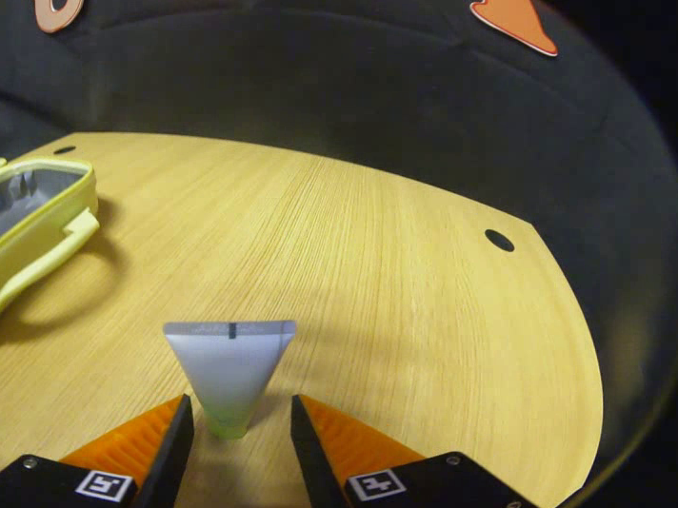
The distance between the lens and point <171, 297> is 22.0 centimeters.
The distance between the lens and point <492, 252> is 40.4 centimeters.
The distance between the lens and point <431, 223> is 42.1 centimeters.
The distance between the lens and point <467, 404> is 20.5 centimeters.
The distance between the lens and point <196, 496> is 10.6 centimeters.
